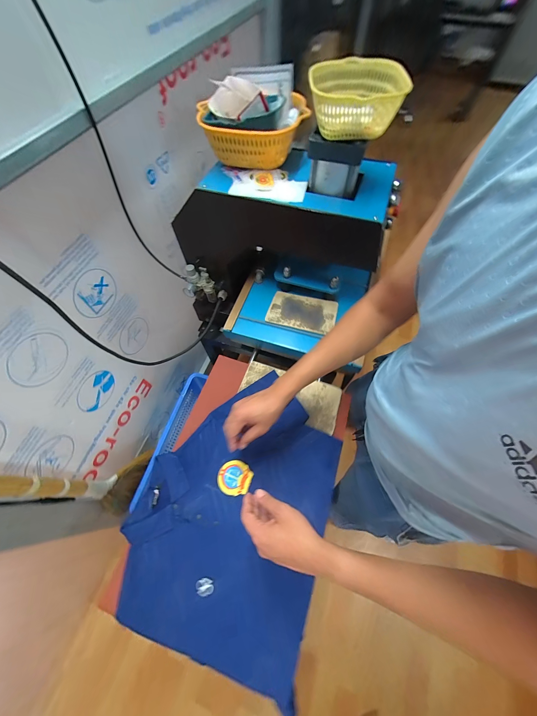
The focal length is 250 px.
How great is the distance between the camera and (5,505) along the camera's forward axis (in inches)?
21.72

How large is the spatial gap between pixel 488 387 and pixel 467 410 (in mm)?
30

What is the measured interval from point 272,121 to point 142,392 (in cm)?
92.5

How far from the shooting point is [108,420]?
0.858 meters

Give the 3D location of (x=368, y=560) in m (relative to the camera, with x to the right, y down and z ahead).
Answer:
(0.131, 0.264, 0.331)

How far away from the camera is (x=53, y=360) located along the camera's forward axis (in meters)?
0.615

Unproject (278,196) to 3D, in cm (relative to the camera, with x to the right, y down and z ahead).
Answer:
(2.2, -36.1, 56.6)

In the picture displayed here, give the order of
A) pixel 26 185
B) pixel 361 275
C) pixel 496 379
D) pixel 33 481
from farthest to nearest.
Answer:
1. pixel 361 275
2. pixel 33 481
3. pixel 26 185
4. pixel 496 379

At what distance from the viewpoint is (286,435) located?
646mm

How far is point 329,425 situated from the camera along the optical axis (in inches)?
25.67

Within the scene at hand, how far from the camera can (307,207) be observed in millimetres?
545

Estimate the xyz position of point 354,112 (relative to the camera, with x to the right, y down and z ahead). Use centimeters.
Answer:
(14.4, -41.1, 42.5)

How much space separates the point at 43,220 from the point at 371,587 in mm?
816

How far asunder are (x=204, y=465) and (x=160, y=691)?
1090 mm

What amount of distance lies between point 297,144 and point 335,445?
0.736 metres

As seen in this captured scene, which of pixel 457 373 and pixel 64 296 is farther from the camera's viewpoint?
pixel 64 296

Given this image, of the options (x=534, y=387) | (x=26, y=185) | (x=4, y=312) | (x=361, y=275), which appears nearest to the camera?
(x=534, y=387)

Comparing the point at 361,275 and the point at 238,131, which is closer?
the point at 238,131

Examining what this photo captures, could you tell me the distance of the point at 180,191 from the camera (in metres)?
0.840

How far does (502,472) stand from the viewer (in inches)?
8.11

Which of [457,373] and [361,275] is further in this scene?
[361,275]

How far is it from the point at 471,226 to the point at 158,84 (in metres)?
0.804

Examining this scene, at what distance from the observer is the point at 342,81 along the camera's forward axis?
1.567ft
